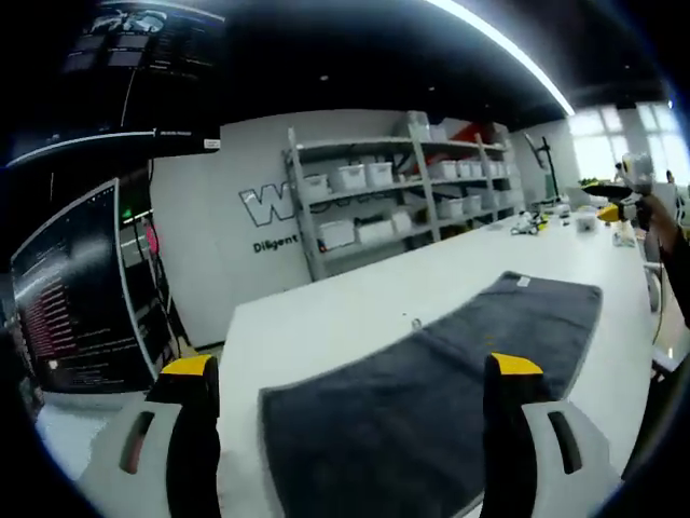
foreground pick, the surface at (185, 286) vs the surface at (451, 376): the surface at (451, 376)
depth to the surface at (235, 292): 233.1 cm
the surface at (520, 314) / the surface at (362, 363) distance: 34.0 cm
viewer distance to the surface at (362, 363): 39.0 cm
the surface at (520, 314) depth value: 36.9 cm
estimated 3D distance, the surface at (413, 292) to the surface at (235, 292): 223.3 cm
